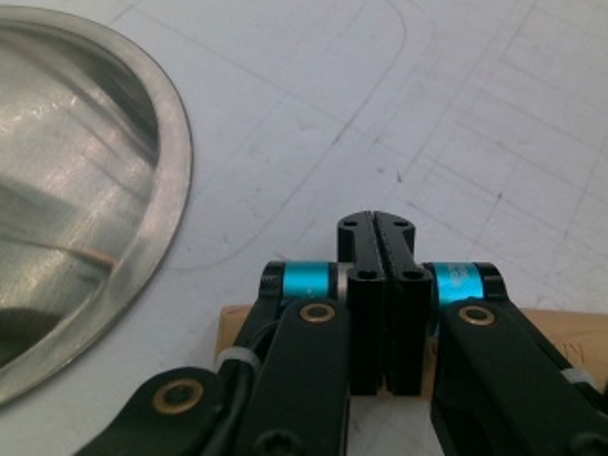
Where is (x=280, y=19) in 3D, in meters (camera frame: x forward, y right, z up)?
(0.165, -0.009, 0.083)

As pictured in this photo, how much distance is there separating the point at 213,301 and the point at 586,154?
136 millimetres

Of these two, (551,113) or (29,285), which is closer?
(29,285)

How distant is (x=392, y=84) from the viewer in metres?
0.152

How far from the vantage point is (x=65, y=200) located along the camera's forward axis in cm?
12.9

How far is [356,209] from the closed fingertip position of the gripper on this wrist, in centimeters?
2.2

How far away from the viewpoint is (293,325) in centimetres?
6.5

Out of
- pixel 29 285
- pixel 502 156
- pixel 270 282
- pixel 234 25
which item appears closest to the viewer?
pixel 270 282

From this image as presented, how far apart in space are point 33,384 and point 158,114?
0.282 feet

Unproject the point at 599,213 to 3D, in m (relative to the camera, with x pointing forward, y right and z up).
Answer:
(0.130, 0.098, 0.005)

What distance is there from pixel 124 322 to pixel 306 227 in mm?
57

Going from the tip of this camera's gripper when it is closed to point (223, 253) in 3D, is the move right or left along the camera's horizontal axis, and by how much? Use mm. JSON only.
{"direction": "left", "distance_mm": 41}

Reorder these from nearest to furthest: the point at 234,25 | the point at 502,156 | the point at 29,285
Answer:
the point at 29,285, the point at 502,156, the point at 234,25

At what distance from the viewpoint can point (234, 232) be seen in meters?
0.126

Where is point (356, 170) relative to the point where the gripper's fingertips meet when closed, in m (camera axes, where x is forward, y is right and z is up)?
(0.023, 0.000, 0.027)

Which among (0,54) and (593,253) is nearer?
(593,253)

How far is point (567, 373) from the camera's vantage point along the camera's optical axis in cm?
5.8

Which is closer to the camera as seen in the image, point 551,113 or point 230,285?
point 230,285

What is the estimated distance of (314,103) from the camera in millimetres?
148

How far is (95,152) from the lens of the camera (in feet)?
0.448

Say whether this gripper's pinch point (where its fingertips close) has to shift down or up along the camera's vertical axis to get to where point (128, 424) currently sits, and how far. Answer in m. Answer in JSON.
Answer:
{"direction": "down", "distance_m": 0.017}

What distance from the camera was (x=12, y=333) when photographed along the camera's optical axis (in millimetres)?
111

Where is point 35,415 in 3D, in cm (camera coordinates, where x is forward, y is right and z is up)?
(10.5, -6.5, -4.6)

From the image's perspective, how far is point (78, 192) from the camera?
0.427 ft

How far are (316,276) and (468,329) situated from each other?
2.9 centimetres

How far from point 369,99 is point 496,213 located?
0.197 ft

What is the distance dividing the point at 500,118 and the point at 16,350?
0.166 m
